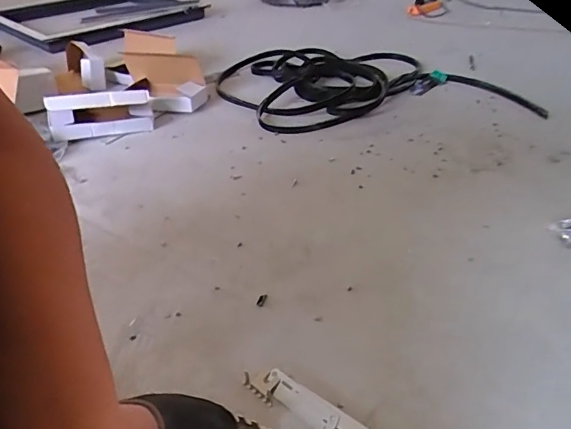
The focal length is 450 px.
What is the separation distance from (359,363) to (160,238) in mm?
385

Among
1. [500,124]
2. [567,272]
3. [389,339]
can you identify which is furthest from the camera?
[500,124]

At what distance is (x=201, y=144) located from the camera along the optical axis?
1026mm

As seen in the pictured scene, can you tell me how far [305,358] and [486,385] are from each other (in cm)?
20.8

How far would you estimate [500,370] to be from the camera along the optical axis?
1.740 feet

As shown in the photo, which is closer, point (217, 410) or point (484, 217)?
point (217, 410)

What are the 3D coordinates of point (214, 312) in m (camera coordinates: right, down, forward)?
(-0.097, 0.133, 0.619)

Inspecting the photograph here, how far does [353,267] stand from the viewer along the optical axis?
66.7 cm

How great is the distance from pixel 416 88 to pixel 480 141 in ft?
1.226

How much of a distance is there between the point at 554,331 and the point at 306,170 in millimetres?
504

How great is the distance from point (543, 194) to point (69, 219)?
817mm

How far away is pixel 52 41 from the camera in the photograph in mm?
1729

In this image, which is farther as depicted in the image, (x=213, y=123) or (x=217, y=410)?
(x=213, y=123)

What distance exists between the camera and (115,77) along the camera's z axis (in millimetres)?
1325

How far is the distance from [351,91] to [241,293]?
72.5 centimetres

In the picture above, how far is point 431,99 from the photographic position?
1.205 m

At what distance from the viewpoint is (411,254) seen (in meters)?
0.683

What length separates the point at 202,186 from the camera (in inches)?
35.07

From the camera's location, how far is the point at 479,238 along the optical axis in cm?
72.2

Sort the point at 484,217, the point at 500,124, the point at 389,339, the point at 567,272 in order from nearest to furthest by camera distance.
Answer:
the point at 389,339, the point at 567,272, the point at 484,217, the point at 500,124

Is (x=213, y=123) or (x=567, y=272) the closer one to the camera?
(x=567, y=272)

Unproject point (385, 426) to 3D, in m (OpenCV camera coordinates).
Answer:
(0.105, 0.223, 0.477)

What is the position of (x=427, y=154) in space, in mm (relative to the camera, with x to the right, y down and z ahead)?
(302, -128, 963)
